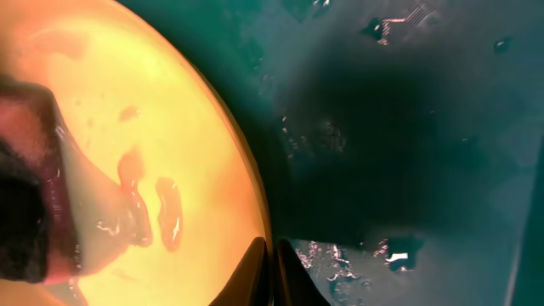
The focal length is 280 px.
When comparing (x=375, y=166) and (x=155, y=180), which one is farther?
(x=155, y=180)

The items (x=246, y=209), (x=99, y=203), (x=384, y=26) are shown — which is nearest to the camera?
(x=384, y=26)

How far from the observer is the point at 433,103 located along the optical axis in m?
0.081

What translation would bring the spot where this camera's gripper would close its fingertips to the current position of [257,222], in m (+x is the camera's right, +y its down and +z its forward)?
(-0.004, -0.009, 0.008)

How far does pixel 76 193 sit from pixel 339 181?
119 mm

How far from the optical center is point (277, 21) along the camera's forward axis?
89 millimetres

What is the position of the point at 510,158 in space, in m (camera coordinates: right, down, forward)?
(0.068, 0.002, 0.077)

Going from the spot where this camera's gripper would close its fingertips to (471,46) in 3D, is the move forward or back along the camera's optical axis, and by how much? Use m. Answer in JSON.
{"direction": "back", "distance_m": 0.020}

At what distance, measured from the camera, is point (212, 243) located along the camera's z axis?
11.1cm

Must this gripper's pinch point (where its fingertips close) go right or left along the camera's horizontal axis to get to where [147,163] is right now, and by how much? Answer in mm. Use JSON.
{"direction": "left", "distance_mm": 49}

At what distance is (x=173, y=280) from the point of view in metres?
0.121

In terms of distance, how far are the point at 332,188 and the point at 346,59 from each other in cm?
4.3

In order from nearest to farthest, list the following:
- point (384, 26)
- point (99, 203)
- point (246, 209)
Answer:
1. point (384, 26)
2. point (246, 209)
3. point (99, 203)

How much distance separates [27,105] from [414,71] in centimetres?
15.0

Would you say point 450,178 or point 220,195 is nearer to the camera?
point 450,178

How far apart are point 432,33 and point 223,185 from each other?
8.2cm

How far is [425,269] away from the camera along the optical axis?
0.301ft

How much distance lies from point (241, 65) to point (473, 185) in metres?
0.083

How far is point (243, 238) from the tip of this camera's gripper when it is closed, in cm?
1.4

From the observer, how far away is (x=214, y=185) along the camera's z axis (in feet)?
0.345

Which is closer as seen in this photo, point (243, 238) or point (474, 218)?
point (474, 218)

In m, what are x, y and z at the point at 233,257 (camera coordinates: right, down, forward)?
(-0.014, 0.042, 0.108)

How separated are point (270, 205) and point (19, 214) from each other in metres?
0.114

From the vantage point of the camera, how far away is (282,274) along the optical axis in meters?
0.067

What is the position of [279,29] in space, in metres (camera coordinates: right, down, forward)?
(0.003, -0.040, 0.090)

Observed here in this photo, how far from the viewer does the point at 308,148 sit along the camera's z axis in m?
0.095

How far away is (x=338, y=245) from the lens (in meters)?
0.100
